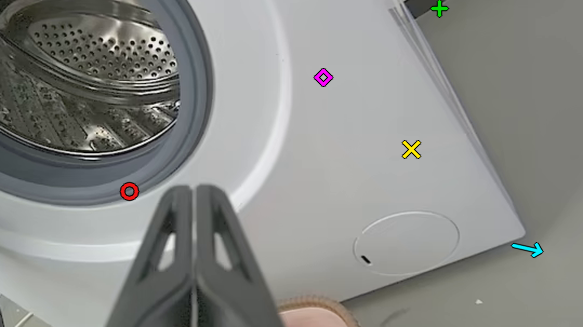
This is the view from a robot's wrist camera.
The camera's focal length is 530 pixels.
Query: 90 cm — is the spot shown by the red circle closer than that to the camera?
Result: yes
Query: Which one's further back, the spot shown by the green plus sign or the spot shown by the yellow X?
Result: the spot shown by the green plus sign
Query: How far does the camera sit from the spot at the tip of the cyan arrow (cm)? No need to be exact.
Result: 66 cm
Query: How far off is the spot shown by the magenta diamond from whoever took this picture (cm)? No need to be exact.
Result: 49 cm
